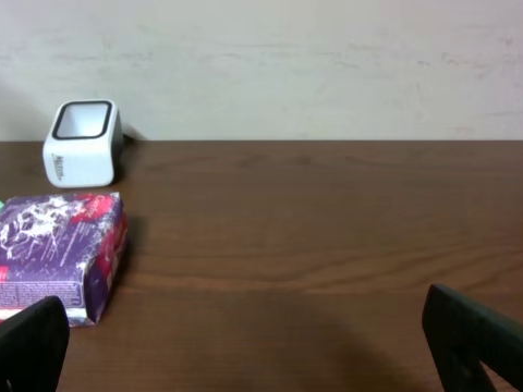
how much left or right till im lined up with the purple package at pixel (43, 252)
15.7 cm left

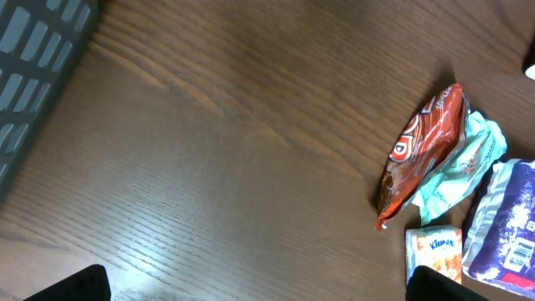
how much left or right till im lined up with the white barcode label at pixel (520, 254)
25.8 cm right

